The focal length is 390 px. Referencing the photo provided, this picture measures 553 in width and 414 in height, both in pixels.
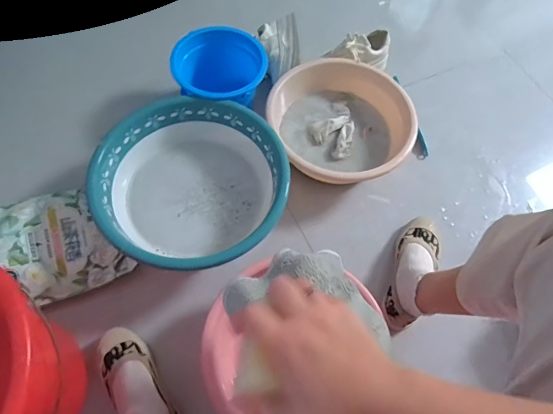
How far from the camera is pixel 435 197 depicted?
0.891 meters

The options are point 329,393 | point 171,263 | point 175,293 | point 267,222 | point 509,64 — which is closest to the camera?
point 329,393

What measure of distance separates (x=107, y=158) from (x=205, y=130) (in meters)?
0.224

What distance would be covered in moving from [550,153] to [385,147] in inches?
18.63

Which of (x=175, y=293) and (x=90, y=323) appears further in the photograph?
(x=175, y=293)

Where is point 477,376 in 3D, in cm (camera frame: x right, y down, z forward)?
(38.3, 32.4, 74.7)

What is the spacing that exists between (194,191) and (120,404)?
40.7 centimetres

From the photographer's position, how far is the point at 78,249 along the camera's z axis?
2.520 ft

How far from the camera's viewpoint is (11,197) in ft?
3.358

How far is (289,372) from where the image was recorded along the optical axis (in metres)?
0.275

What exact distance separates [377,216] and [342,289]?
473mm

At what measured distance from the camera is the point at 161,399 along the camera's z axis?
633 millimetres

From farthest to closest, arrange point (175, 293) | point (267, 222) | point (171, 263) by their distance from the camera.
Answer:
point (175, 293) > point (267, 222) > point (171, 263)

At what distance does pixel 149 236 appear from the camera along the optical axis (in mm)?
765

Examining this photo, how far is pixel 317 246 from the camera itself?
2.742ft

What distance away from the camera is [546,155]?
3.319 ft

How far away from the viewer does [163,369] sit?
0.798 metres

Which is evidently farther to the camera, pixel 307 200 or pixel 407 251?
pixel 307 200

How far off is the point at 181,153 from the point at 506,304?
2.173 ft

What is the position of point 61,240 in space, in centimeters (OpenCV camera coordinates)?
(-42.2, 6.5, 76.8)

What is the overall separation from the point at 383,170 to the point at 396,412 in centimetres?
60.6

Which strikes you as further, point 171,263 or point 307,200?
point 307,200

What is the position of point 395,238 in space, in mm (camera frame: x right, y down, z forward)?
(255, 67, 841)
